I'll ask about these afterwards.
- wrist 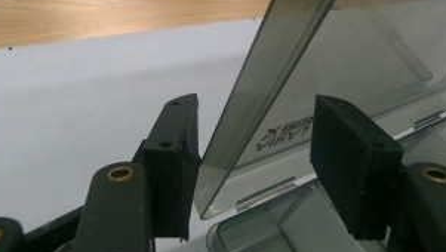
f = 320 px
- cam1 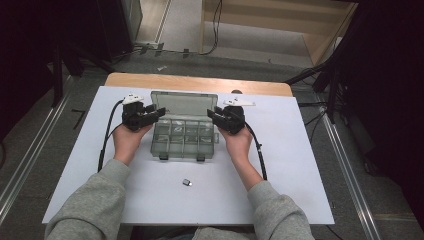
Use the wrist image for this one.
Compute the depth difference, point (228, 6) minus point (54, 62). 14.5 centimeters
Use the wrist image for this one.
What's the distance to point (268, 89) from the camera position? 8.8 centimeters
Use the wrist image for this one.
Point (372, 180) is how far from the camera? 7.1 centimeters
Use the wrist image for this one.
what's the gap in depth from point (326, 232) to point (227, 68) 10.9 centimeters
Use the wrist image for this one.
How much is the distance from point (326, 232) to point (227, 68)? 14.7 centimeters
